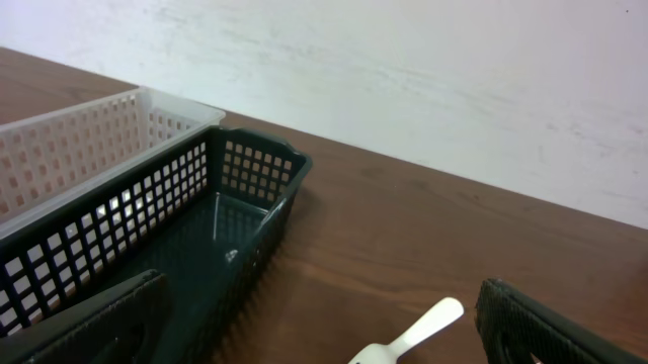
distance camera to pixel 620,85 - 51 cm
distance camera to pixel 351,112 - 60 cm
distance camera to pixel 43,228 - 19 cm
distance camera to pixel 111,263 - 27 cm
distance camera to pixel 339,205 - 45 cm
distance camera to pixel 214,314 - 21 cm
